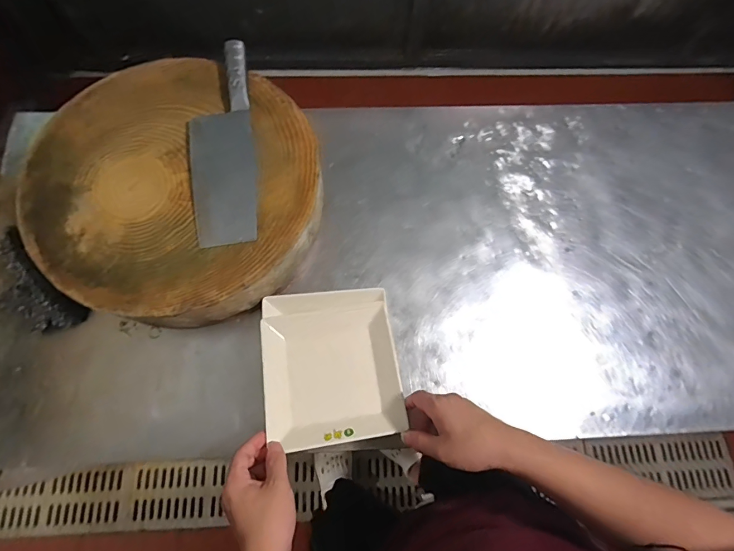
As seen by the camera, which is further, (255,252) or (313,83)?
(313,83)

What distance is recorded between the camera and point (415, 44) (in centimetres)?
171.0

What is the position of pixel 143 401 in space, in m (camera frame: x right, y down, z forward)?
(-0.336, 0.190, 0.590)

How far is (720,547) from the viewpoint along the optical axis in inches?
12.98

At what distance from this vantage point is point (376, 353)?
1.900 ft

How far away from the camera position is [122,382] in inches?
23.45

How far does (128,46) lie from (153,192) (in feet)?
5.212

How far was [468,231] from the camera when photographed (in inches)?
26.94

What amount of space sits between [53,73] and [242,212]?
1785mm

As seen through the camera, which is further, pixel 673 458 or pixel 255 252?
pixel 673 458

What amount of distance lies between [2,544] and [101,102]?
154.6cm

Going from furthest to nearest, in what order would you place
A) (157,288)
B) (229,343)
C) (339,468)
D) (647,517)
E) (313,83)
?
(313,83) → (339,468) → (229,343) → (157,288) → (647,517)

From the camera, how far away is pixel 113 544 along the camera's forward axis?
128.3 cm

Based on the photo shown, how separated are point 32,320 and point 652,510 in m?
0.819

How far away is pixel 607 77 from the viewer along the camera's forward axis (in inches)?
74.36

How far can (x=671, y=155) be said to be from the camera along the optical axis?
732mm

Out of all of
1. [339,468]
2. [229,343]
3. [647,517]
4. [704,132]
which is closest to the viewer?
[647,517]

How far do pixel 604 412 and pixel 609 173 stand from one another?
1.384 ft

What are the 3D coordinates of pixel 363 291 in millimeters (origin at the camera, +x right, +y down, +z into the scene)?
(-6, 24, 600)

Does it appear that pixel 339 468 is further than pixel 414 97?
No

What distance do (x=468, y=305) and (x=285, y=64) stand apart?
1.668m

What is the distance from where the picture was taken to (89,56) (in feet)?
5.476

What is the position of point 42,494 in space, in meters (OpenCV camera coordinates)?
(-1.038, 0.702, 1.257)
